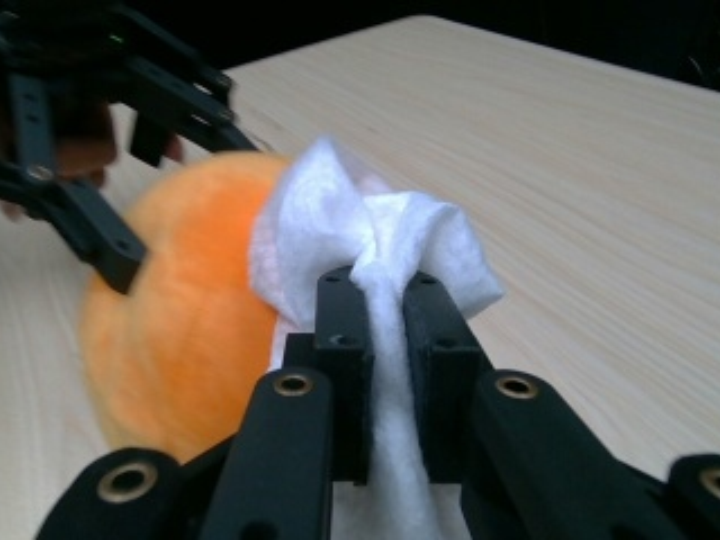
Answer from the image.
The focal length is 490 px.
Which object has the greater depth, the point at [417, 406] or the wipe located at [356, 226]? the wipe located at [356, 226]
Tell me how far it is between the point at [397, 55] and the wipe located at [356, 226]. 49.2 cm
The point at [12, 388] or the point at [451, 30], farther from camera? the point at [451, 30]
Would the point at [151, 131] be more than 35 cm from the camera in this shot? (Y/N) N
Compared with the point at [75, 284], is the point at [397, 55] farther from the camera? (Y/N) Y
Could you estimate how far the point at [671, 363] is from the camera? 22.5 cm
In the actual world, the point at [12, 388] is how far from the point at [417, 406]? 22.9 cm
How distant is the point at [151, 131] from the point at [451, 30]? 48.3 cm
